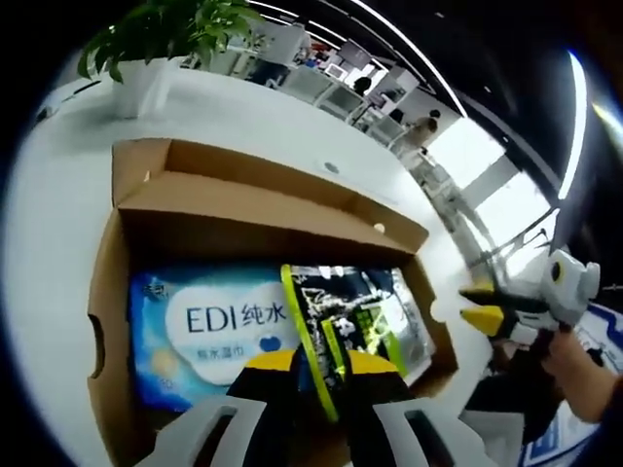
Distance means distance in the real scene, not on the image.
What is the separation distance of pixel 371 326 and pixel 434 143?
5.468 metres

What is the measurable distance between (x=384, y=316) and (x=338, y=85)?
232.7 cm

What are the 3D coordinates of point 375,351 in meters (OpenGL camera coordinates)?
(0.044, -0.081, -0.154)

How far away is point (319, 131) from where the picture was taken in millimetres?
572

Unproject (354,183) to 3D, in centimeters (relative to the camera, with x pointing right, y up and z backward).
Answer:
(8.0, 17.5, -47.8)

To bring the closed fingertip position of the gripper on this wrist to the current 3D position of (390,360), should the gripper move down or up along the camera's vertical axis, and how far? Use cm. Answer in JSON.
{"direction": "down", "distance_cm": 4.2}

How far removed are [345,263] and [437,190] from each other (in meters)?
4.622

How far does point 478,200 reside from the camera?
3329mm

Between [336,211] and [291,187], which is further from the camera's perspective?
[336,211]

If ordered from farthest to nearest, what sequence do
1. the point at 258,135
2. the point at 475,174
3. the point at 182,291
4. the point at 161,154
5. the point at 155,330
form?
1. the point at 475,174
2. the point at 258,135
3. the point at 161,154
4. the point at 182,291
5. the point at 155,330

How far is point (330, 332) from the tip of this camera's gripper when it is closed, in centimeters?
2.4

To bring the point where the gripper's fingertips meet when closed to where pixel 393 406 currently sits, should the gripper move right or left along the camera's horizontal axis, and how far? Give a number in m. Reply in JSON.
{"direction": "right", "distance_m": 0.026}

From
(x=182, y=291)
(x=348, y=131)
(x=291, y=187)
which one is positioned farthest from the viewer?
(x=348, y=131)

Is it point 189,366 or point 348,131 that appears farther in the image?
point 348,131

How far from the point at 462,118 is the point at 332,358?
18.912ft

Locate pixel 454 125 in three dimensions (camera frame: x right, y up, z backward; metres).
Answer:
(3.229, 3.183, -3.503)

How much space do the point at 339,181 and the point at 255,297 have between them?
0.357 m

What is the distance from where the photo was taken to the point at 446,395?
267 mm

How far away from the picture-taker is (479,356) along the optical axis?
43.2cm

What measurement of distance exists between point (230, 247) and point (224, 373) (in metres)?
0.089

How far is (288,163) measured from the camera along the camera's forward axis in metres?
0.359

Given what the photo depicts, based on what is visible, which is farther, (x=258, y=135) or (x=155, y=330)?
(x=258, y=135)

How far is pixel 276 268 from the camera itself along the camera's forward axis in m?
0.167

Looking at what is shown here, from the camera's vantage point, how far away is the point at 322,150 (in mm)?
487

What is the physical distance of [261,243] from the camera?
0.472 ft

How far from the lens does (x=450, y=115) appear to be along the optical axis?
3509mm

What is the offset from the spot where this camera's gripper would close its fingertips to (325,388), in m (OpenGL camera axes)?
(0.005, -0.038, 0.008)
